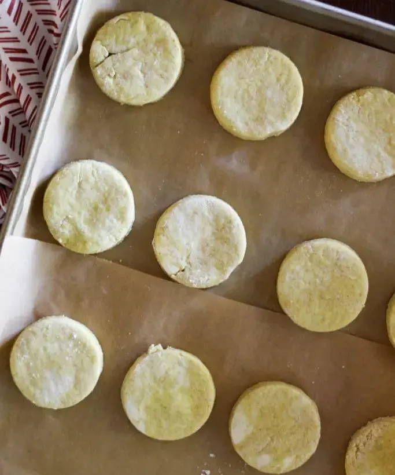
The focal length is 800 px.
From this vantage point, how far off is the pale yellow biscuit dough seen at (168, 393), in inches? 22 in
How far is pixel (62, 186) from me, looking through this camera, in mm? 542 mm
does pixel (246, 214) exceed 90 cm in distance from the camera no
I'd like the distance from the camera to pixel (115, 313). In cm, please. 55 cm
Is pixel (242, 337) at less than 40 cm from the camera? no
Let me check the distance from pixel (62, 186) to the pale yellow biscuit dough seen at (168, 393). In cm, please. 16 cm
